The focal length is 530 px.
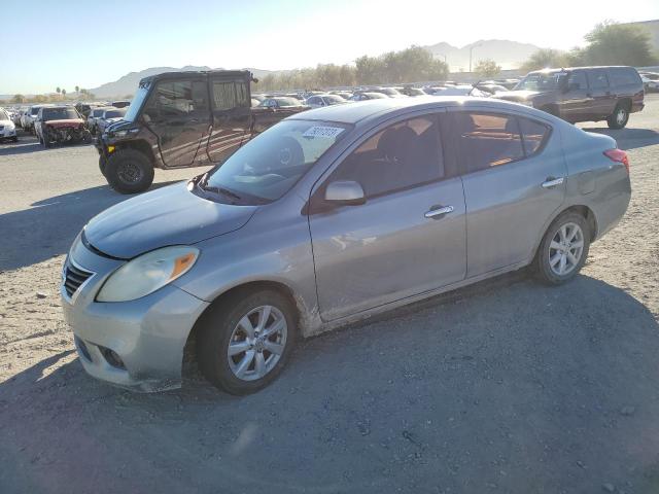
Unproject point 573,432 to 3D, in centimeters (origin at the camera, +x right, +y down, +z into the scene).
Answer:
(131, 100, 287)

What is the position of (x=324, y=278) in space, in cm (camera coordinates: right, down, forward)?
(-3, 20, 341)

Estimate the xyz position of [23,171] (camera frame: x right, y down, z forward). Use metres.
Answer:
(-8.56, -2.12, 14.90)

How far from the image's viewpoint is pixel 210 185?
406 cm

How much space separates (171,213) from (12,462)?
1.66 meters

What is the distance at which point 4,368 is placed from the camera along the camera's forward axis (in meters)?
3.76

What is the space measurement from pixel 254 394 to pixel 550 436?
172 cm

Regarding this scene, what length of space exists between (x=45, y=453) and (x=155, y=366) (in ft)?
2.32

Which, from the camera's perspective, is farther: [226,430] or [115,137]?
[115,137]

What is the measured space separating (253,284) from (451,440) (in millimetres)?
1418

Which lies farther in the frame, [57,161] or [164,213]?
[57,161]

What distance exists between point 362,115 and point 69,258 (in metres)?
2.23

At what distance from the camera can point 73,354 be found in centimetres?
391

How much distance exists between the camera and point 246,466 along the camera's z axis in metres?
2.72

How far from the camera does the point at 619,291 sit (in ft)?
15.0

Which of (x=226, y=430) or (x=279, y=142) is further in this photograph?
(x=279, y=142)

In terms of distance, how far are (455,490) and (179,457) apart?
4.65 ft

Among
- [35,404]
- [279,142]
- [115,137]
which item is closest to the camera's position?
[35,404]

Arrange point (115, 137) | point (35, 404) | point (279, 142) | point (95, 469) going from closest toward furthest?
point (95, 469) → point (35, 404) → point (279, 142) → point (115, 137)

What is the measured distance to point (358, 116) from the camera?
3836mm

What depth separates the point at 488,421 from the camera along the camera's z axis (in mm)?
2990

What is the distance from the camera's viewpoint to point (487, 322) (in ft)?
13.6

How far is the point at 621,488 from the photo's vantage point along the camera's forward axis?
2.49m
